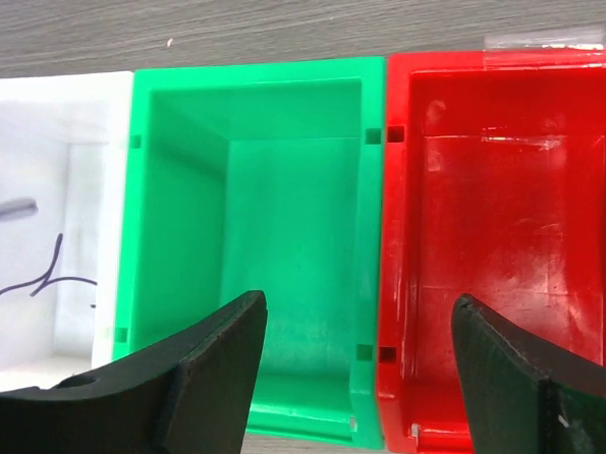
> right or left: where does the white bin located at (32, 131) have to go to get to the red plastic bin located at (548, 148)?
right
> Name the horizontal side of the gripper, as seen in the picture, where the green bin located at (257, 168) is.
left
> Would the fingertips stop short of being level with the red plastic bin located at (548, 148) if the gripper moved 5.5 cm the way it points? (Y/N)
Y
> Is 25 cm of forward travel enough to carry the fingertips beyond the point where they line up with the white bin located at (32, 131)? (Y/N)
Y
